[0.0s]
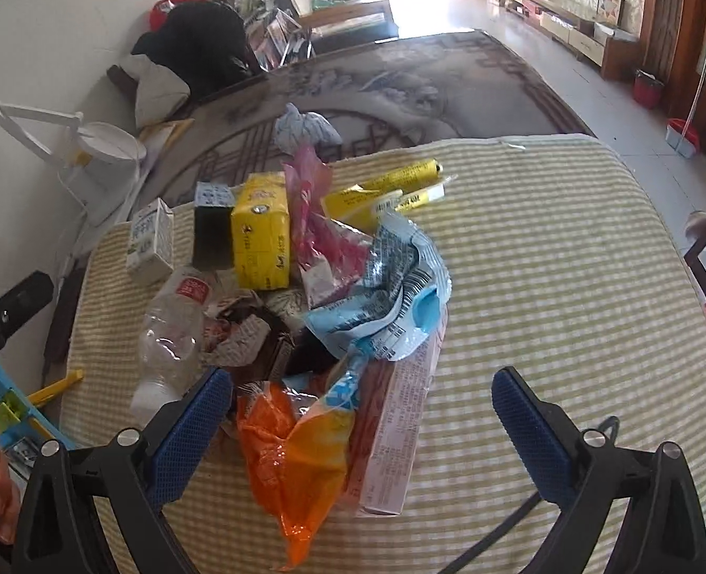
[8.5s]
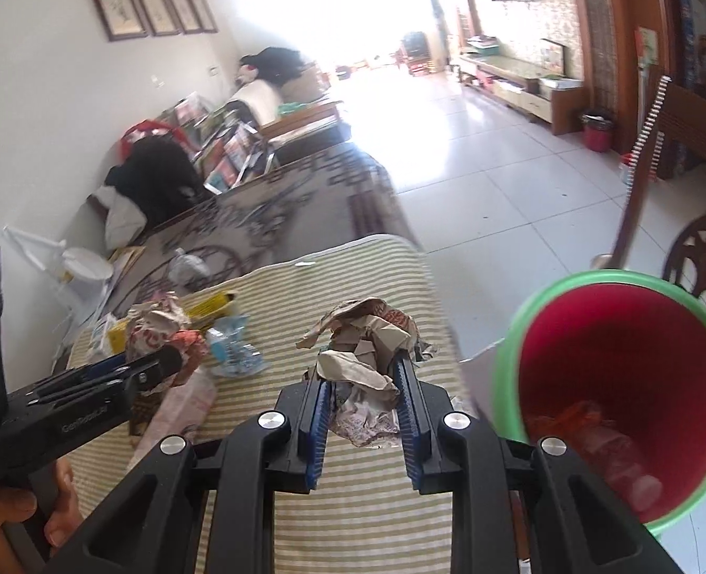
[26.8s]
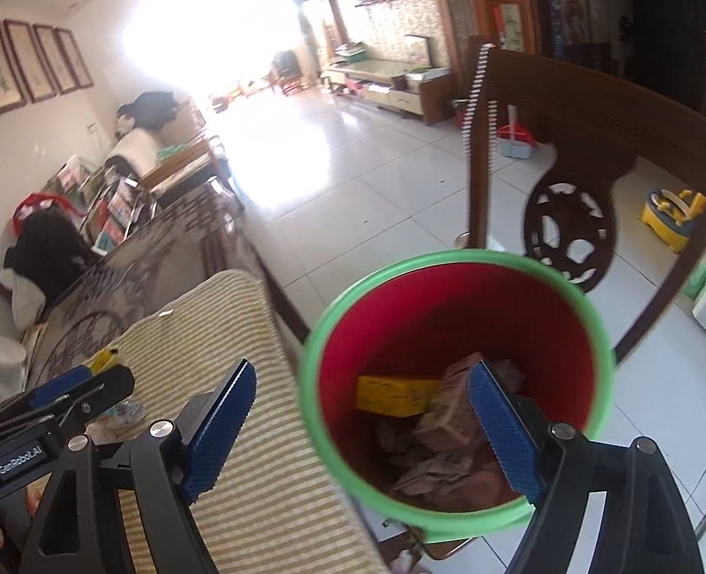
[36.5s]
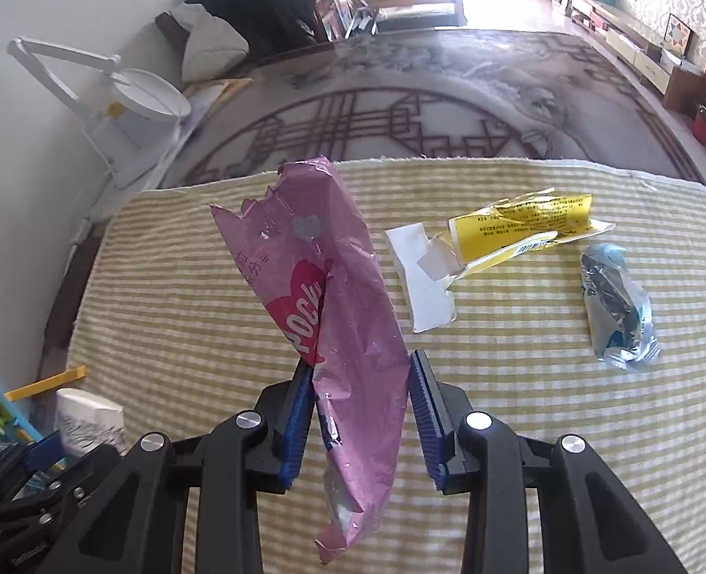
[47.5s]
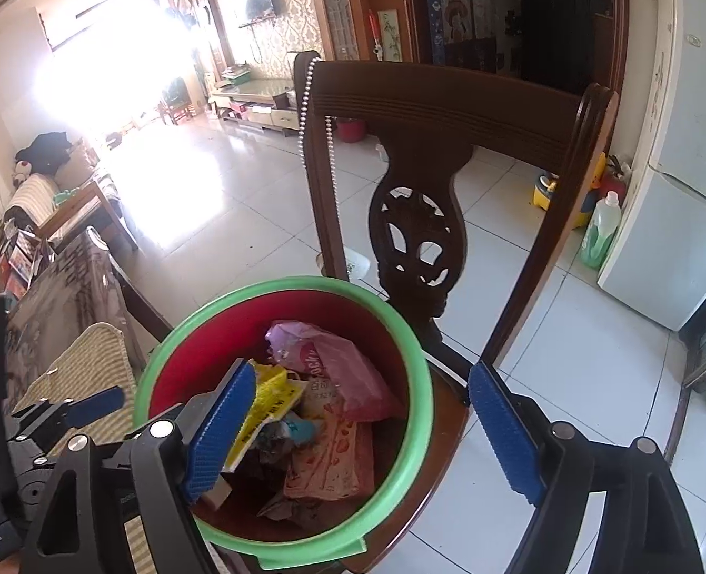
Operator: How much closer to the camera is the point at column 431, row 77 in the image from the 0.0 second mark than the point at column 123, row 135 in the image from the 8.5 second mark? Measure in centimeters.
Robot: 60.2 centimetres.
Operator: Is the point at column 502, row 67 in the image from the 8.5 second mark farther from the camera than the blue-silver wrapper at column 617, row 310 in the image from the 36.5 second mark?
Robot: Yep.
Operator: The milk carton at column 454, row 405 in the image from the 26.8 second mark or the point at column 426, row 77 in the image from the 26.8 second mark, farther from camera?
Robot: The point at column 426, row 77 in the image from the 26.8 second mark.
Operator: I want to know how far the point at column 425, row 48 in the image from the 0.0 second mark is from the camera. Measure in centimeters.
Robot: 48.3 centimetres.
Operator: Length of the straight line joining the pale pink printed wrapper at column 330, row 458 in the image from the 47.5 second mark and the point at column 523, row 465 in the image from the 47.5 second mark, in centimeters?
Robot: 23.2 centimetres.
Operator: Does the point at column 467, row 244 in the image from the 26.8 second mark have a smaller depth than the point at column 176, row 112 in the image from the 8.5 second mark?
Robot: Yep.
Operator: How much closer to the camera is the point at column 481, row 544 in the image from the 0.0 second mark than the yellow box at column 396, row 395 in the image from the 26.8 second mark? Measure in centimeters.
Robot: 15.4 centimetres.
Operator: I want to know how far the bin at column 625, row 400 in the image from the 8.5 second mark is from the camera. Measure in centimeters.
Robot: 28.2 centimetres.
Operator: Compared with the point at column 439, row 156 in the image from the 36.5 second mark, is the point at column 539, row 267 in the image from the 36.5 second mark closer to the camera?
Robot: Yep.
